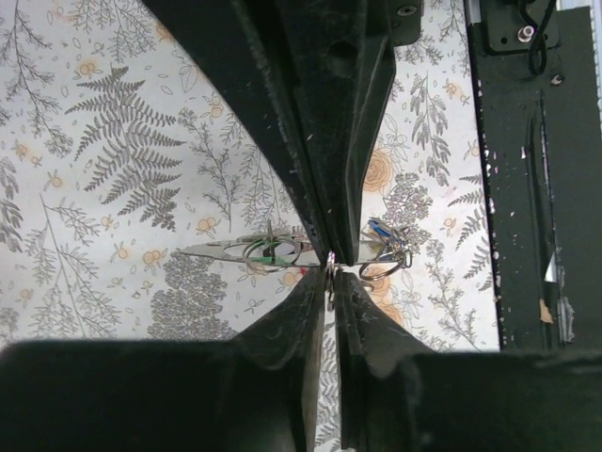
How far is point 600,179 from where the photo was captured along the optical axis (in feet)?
1.217

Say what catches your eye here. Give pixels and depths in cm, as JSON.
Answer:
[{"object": "blue-tagged key", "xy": [378, 232], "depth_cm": 38.0}, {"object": "green-tagged key", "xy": [261, 251], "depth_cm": 38.6}]

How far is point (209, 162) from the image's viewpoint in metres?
0.387

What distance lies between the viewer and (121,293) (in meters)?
0.392

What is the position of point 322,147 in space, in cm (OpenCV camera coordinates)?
(0.6, -2.2, 11.1)

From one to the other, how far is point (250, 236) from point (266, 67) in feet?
0.972

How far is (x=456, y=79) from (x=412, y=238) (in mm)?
159

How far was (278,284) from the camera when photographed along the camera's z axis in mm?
387

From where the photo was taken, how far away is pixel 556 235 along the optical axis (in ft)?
1.224

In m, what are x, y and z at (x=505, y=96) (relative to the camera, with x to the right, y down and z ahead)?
(0.198, -0.125, 0.374)

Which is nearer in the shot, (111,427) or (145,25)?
(111,427)

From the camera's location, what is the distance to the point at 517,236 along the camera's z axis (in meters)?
0.377

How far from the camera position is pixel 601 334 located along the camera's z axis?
1.226 feet

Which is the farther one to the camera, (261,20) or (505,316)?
(505,316)

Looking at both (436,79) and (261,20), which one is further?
(436,79)

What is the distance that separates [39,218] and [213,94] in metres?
0.198

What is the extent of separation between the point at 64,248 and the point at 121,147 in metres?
0.108

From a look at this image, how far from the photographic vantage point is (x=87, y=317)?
39.3 cm
